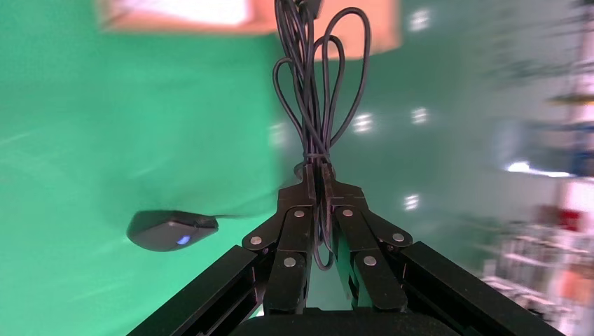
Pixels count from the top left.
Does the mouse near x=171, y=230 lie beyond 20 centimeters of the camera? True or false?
true
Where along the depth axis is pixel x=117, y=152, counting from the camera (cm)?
32.3 centimeters
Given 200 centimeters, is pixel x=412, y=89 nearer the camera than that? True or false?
true
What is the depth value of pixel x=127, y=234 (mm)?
339 millimeters
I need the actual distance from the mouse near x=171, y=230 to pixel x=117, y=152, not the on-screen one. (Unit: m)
0.105 meters
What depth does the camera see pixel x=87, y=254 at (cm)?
31.8 centimeters
